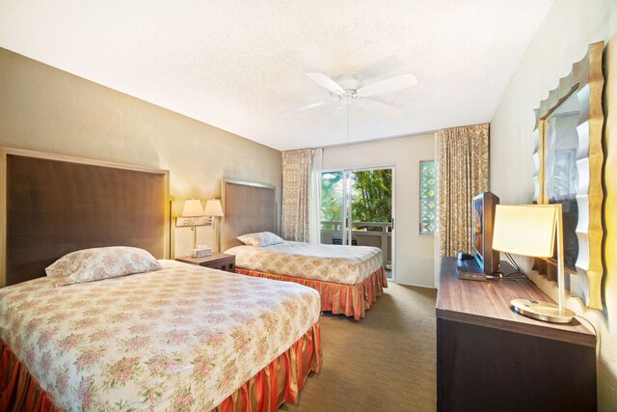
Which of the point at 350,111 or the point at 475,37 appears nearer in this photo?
the point at 475,37

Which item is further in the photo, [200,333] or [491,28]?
[491,28]

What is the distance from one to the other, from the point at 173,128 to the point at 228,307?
2.74 metres

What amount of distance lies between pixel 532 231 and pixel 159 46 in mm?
2757

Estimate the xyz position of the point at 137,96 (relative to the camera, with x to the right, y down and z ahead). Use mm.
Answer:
(-1961, -1260, 2955)

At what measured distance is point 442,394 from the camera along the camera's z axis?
4.01 ft

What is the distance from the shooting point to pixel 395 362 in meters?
2.24

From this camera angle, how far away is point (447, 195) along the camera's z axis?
13.6 ft

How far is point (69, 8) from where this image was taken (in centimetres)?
166

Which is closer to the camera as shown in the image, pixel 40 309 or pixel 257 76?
pixel 40 309

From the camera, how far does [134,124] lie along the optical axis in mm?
2982

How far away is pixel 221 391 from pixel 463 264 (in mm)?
2063

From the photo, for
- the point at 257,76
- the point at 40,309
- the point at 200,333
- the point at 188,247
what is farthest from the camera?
the point at 188,247

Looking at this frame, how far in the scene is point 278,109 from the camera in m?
3.35

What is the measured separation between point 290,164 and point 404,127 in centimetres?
244

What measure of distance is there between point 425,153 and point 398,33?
9.63 ft

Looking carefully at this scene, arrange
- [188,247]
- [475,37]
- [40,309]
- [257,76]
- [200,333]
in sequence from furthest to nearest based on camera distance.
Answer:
1. [188,247]
2. [257,76]
3. [475,37]
4. [40,309]
5. [200,333]

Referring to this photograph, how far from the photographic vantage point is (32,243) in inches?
85.9

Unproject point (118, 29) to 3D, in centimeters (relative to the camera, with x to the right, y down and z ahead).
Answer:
(-138, -128, 186)

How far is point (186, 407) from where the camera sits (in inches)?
39.9

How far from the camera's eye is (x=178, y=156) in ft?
11.4

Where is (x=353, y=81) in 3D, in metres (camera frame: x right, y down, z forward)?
(0.43, -1.20, 2.49)

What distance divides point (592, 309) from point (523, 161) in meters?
1.46
